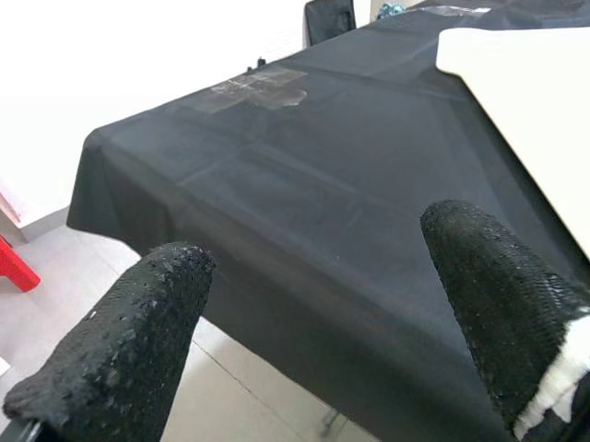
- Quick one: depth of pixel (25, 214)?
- Roughly 1.142 m.
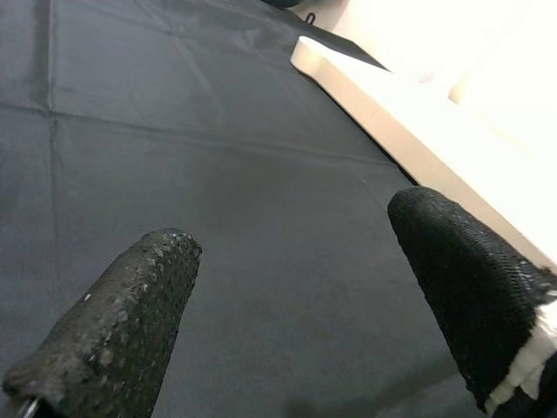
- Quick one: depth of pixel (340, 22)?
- Roughly 1.004 m.
